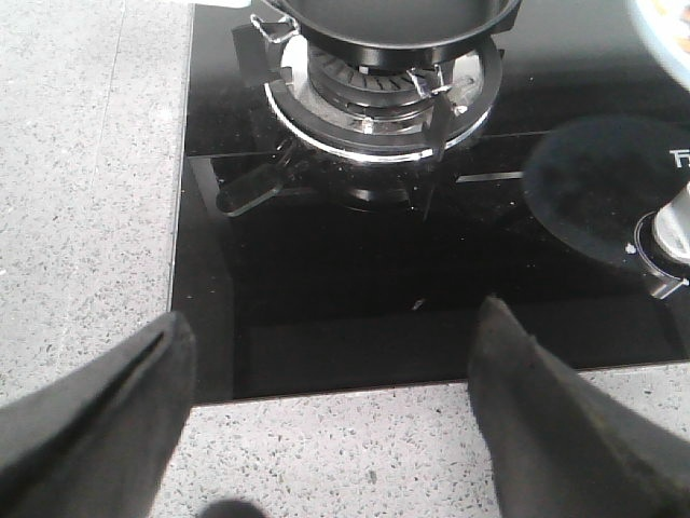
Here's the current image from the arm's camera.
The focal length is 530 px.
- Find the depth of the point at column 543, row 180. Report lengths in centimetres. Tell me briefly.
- From the lens, the point at column 543, row 180 is about 36.2 cm away.
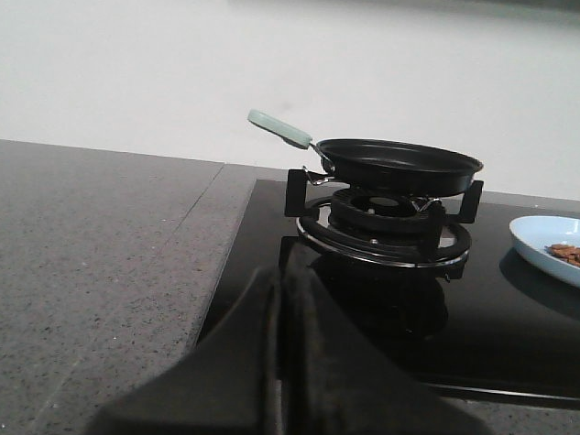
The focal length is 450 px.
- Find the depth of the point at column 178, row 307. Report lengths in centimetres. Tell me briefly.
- From the lens, the point at column 178, row 307 is about 31.4 cm away.
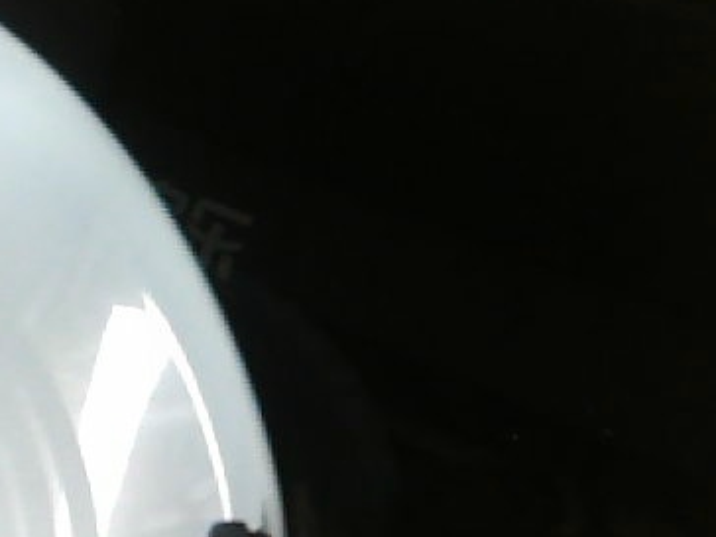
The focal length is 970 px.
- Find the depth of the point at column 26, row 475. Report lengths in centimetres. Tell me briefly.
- From the lens, the point at column 26, row 475 is about 12.8 cm away.
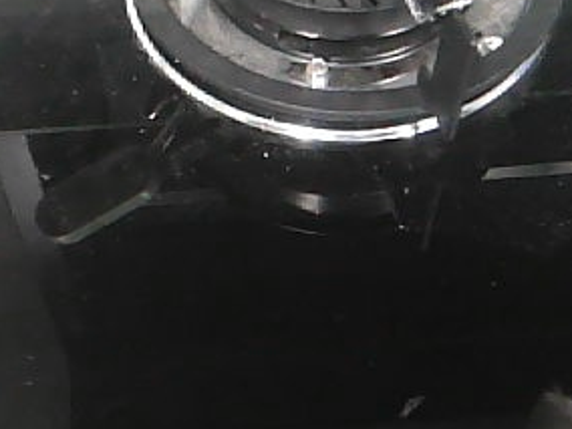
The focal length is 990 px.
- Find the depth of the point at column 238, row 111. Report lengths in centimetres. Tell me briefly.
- From the lens, the point at column 238, row 111 is about 37.7 cm away.
